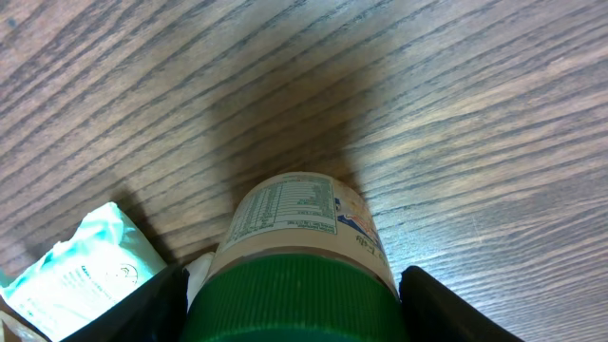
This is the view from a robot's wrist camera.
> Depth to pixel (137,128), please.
13.7 centimetres
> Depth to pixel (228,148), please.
13.9 centimetres
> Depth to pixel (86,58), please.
12.7 centimetres
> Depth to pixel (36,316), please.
14.4 centimetres
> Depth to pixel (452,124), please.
13.0 centimetres
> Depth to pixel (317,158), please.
13.9 centimetres
